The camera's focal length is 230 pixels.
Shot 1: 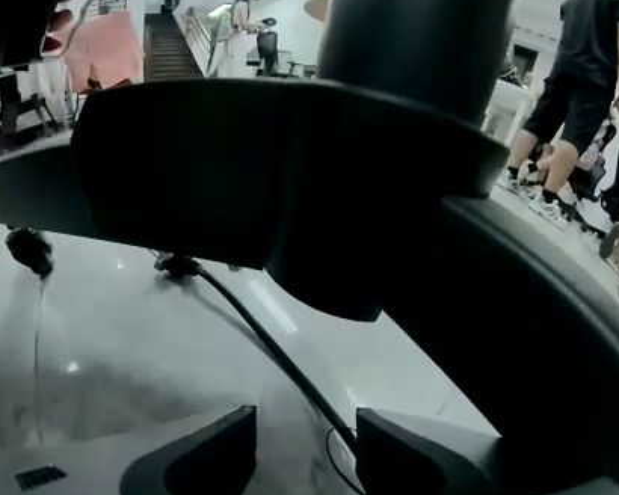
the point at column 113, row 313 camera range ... 0.139m
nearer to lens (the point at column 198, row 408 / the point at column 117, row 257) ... The point at column 198, row 408
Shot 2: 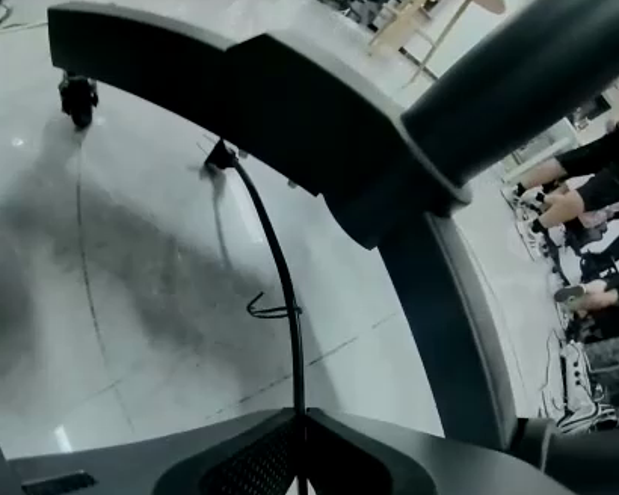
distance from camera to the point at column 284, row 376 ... 0.154m
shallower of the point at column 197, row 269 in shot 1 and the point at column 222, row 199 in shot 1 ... The point at column 222, row 199 in shot 1
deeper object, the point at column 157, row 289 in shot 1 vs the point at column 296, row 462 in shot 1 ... The point at column 157, row 289 in shot 1
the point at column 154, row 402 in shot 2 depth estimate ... 0.105m
